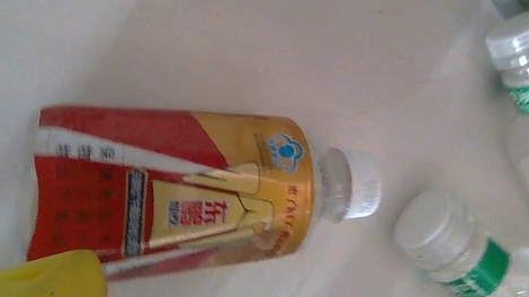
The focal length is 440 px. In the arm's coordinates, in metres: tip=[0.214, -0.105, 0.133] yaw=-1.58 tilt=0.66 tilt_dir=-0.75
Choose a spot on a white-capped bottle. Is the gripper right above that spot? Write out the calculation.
White-capped bottle: pixel (494, 282)
Where the gripper would land: (235, 212)
Offset right in the picture ≈ 0.136 m
Offset up in the picture ≈ -0.052 m
Picture right, in the arm's axes = (cos(yaw), sin(yaw)) = (cos(-1.58), sin(-1.58)) = (-0.009, -1.000)
Picture up, in the arm's axes = (-sin(yaw), cos(yaw)) = (1.000, -0.009)
Move = offset right × picture right + offset up × picture up = 0.136 × (-0.009, -1.000) + (-0.052) × (1.000, -0.009) = (-0.053, -0.136) m
Goal = tip + move = (0.214, -0.105) + (-0.053, -0.136) = (0.161, -0.241) m
Distance to move = √((-0.053)² + (-0.136)²) = 0.146 m
Lined up (within 0.02 m)? 0.146 ≥ 0.02, so no
